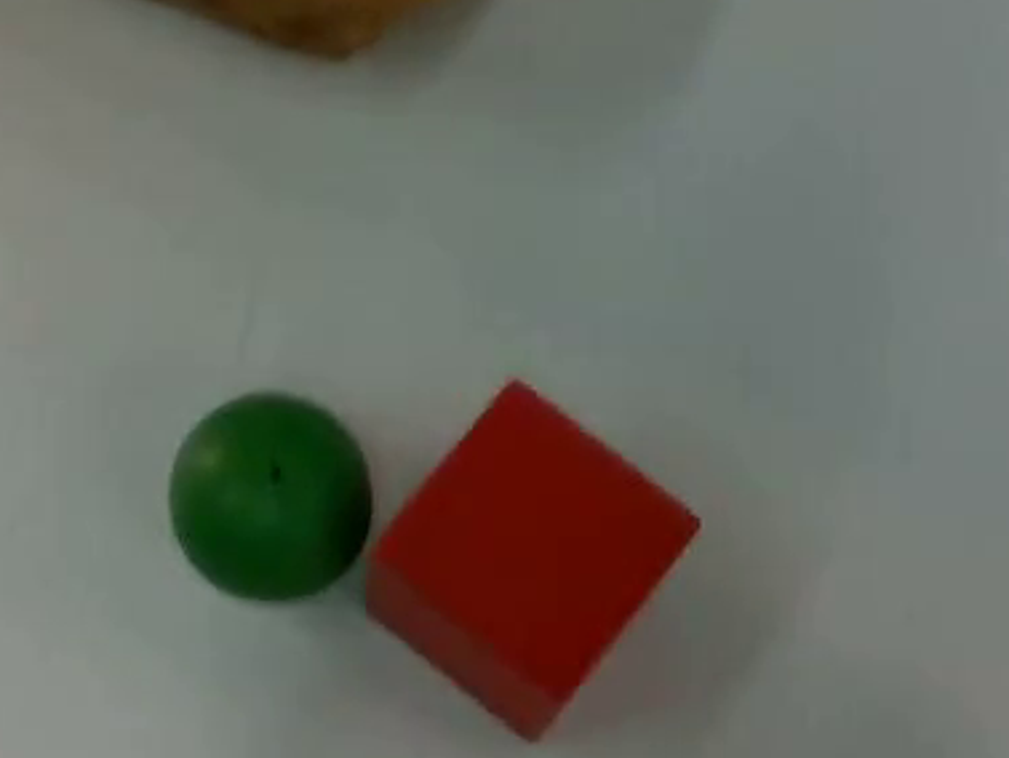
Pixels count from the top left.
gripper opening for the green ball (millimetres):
43
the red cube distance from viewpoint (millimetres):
325
